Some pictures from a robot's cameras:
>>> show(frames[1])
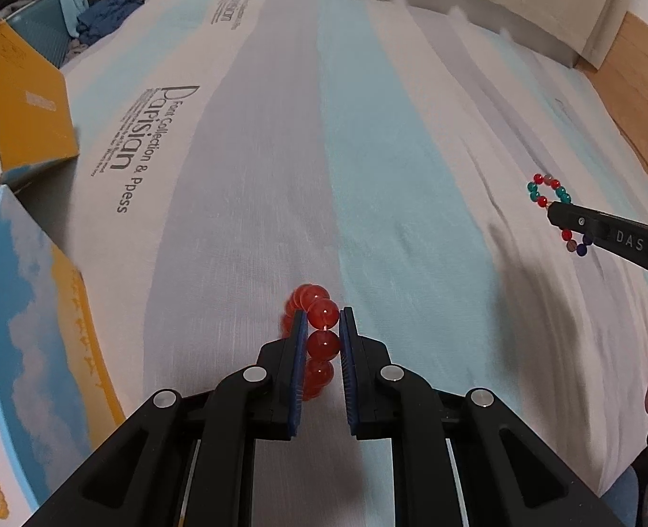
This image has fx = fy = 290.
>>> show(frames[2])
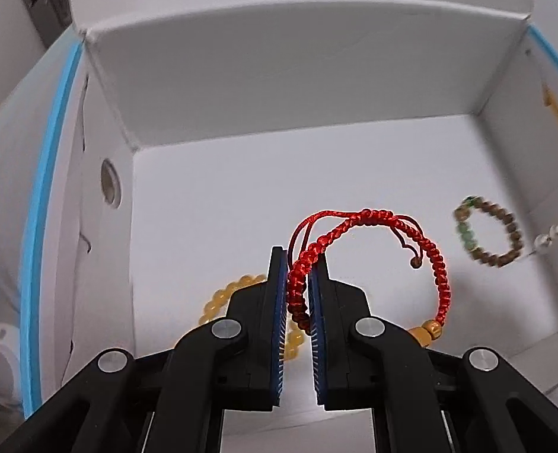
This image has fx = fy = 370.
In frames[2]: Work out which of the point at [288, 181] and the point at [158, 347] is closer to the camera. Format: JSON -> {"answer": "point at [158, 347]"}
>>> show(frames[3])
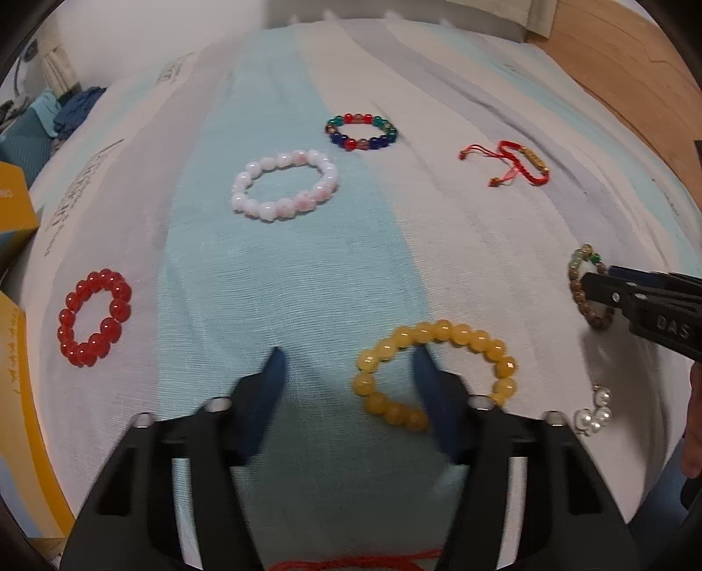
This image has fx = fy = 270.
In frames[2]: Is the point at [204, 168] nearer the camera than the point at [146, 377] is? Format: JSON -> {"answer": false}
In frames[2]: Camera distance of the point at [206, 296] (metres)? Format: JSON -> {"answer_m": 0.237}
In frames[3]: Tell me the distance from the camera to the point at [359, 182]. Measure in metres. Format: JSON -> {"answer_m": 0.168}
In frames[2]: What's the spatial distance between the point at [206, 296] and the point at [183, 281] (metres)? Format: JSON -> {"answer_m": 0.019}
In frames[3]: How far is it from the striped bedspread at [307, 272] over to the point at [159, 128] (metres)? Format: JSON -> {"answer_m": 0.350}
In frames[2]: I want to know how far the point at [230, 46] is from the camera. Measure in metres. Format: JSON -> {"answer_m": 0.209}
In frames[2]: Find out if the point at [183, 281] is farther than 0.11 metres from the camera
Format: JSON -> {"answer": true}
